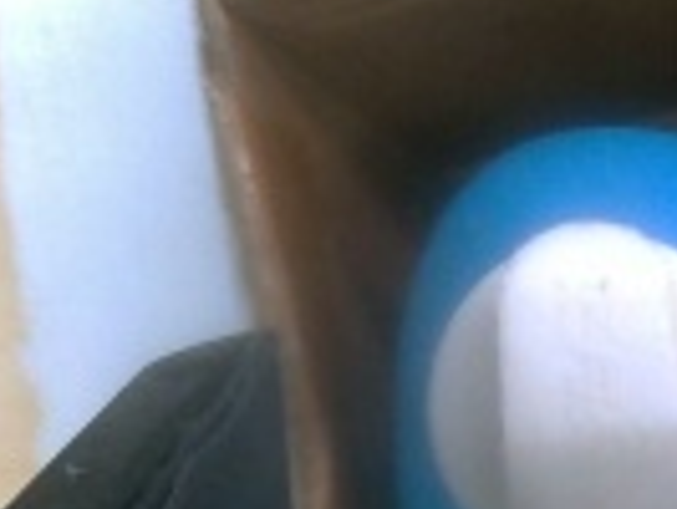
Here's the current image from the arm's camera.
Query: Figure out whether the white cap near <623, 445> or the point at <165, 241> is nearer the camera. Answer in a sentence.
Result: Weighing the point at <165, 241> against the white cap near <623, 445> for camera distance, the nearer is the white cap near <623, 445>.
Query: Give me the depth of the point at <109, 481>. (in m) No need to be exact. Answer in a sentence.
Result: The point at <109, 481> has a depth from the camera of 0.08 m.
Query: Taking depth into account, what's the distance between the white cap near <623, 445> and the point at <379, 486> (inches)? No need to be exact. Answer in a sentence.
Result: The 3D distance between the white cap near <623, 445> and the point at <379, 486> comes to 2 in.
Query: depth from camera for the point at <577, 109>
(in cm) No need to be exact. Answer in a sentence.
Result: The distance from the camera to the point at <577, 109> is 22 cm.
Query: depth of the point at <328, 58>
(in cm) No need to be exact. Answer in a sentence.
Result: The distance from the camera to the point at <328, 58> is 16 cm.
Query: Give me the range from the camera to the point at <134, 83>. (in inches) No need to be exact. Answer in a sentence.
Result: From the lens, the point at <134, 83> is about 13 in away.
